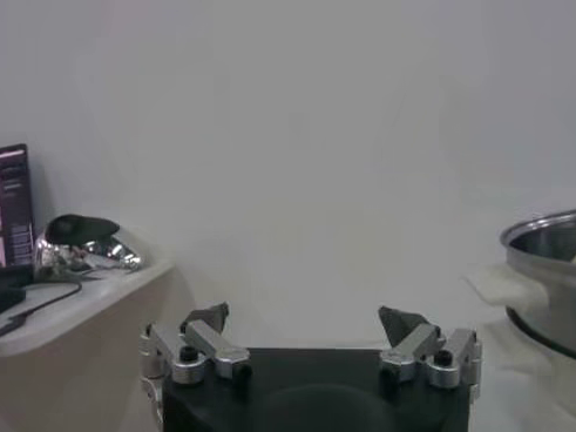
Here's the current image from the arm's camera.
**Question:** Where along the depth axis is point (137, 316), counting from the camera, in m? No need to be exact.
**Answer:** Roughly 0.76 m

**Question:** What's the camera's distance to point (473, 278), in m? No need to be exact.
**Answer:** Roughly 0.37 m

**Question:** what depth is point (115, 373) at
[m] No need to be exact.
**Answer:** Roughly 0.78 m

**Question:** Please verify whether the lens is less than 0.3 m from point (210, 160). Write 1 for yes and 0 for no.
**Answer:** 0

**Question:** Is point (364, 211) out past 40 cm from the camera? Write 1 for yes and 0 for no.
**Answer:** 1

